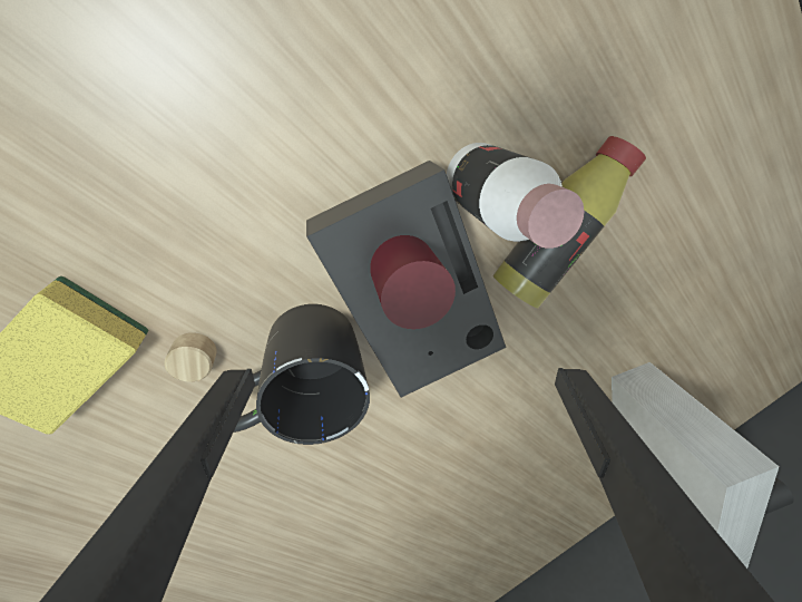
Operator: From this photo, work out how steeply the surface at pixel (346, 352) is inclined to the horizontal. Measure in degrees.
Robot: 89
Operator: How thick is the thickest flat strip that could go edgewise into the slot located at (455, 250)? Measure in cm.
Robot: 1.2
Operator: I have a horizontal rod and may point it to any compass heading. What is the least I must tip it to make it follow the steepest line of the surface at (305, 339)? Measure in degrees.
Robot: 89
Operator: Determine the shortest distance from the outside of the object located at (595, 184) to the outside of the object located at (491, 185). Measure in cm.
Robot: 3.0
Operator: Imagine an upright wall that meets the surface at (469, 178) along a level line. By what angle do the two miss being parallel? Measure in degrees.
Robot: 0
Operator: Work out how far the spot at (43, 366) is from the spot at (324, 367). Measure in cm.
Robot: 18.4
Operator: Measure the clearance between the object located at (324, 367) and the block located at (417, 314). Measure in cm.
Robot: 0.8
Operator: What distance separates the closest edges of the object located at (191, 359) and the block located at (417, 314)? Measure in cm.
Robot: 10.9
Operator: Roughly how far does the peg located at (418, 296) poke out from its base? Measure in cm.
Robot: 4.5
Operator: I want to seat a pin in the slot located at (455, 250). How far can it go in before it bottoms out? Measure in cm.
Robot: 1.7
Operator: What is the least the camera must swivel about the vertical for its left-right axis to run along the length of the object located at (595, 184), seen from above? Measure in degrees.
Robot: 57
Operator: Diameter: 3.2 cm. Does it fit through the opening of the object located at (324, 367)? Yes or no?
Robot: yes
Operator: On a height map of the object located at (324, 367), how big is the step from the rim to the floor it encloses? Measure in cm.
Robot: 6.7
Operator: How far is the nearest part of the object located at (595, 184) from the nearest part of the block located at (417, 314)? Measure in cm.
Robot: 1.2
